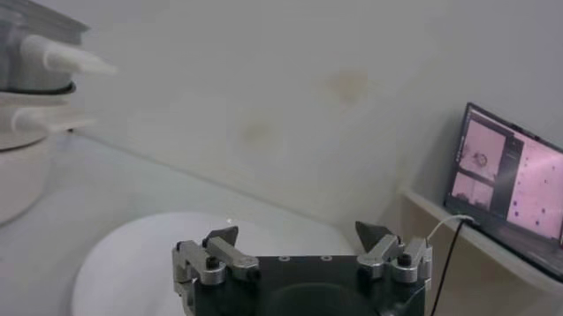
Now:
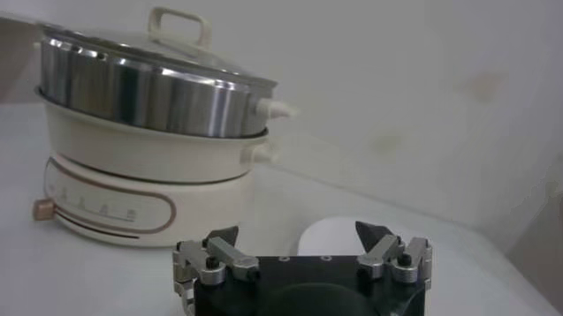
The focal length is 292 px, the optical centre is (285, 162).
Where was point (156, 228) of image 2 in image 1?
out of view
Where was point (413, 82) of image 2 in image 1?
[285, 71]
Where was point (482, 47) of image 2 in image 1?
[350, 47]
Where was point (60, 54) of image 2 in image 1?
out of view
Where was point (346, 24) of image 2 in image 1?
out of view
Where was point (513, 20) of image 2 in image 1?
[378, 28]
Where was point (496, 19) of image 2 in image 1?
[364, 23]
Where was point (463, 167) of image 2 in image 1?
[326, 164]
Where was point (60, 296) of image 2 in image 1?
out of view
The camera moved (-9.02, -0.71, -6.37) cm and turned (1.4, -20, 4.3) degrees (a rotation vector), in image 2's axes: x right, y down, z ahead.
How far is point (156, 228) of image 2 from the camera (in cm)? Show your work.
In image 1: out of view, so can't triangulate
Depth ≈ 33.1 cm
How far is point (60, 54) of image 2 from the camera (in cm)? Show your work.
In image 1: out of view, so can't triangulate
Depth ≈ 26.7 cm
